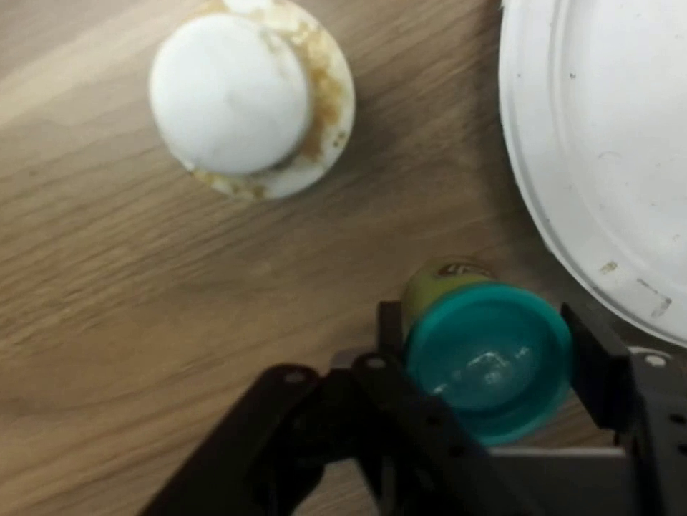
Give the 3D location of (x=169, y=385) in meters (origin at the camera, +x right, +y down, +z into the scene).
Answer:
(-0.068, 0.050, 0.213)

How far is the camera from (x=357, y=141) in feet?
0.607

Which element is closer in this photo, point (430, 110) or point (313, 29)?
point (313, 29)

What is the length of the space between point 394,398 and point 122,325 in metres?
0.138

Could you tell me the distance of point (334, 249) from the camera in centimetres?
19.6

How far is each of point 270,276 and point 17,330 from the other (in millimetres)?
97

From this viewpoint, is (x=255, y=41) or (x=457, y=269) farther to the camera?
(x=457, y=269)

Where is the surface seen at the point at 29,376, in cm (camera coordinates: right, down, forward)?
(-12.0, 4.6, 21.4)

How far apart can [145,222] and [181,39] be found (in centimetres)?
11.8

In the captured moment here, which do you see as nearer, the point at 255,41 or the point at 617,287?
the point at 255,41

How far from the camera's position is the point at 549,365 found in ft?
0.479

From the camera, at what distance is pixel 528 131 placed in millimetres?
162

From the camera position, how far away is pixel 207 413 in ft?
0.710

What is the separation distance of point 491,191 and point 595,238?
3.9 cm

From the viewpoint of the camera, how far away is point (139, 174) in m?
0.190

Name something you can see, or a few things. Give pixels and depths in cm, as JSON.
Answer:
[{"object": "short teal-lidded plastic tub", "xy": [489, 359], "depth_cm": 14.8}, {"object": "round white paper plate", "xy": [642, 165], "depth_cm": 18.1}]

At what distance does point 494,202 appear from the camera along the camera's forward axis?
18.9cm

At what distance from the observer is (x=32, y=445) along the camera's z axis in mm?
222
